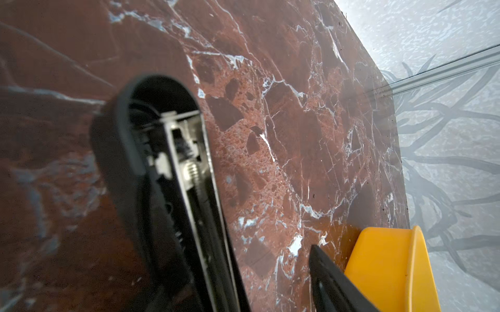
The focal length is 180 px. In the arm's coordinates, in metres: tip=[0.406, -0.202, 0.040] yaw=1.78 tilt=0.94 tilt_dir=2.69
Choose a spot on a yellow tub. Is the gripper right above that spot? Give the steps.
Yellow tub: pixel (383, 269)
Spot straight below the gripper: (219, 246)
Gap right in the picture ≈ 0.179 m
Gap up in the picture ≈ -0.043 m
Picture right, in the arm's axes = (cos(yaw), sin(yaw)) = (cos(1.78), sin(1.78)) = (-0.208, 0.978)
Picture up, in the arm's axes = (-sin(yaw), cos(yaw)) = (-0.978, -0.208)
Move = gap right × picture right + gap up × picture up = 0.179 × (-0.208, 0.978) + (-0.043) × (-0.978, -0.208) = (0.005, 0.184) m
Target = tip + move = (0.406, -0.202) + (0.005, 0.184) = (0.411, -0.018) m
Length of the move = √(0.005² + 0.184²) = 0.184 m
Lined up (within 0.02 m)? 0.184 ≥ 0.02, so no
